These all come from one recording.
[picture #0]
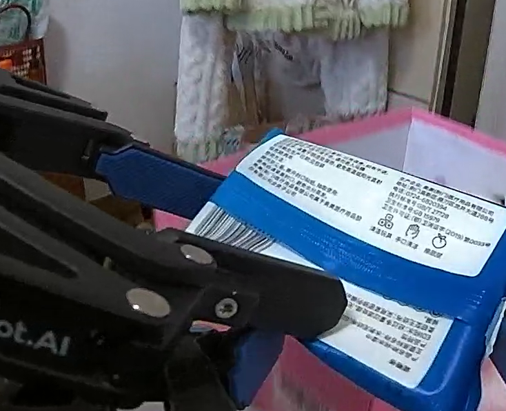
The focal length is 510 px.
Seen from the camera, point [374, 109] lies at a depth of one hundred thirty-five centimetres.
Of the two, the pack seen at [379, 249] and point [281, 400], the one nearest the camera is the pack seen at [379, 249].
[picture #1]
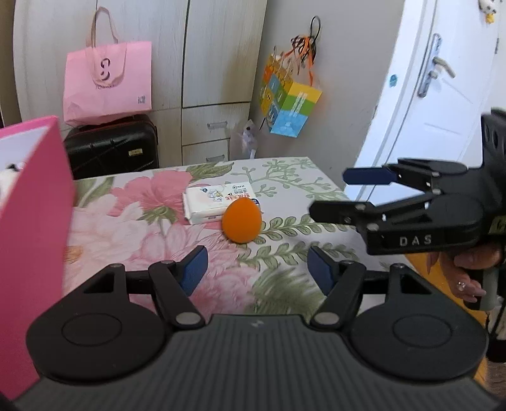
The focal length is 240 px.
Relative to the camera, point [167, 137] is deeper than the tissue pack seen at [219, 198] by seventy-one centimetres.
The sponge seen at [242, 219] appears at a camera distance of twenty-two centimetres.
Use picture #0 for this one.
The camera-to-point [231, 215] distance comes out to sixteen centimetres.
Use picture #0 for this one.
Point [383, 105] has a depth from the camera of one hundred thirty-six centimetres.
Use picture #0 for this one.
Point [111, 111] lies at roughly one hundred sixty centimetres from the camera.
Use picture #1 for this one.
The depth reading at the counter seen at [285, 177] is thirty-six centimetres.
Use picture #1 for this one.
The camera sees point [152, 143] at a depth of seventy-two centimetres.
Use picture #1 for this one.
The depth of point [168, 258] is twenty-one centimetres.
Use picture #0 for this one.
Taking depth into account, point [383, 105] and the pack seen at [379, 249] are one hundred twenty-nine centimetres apart.
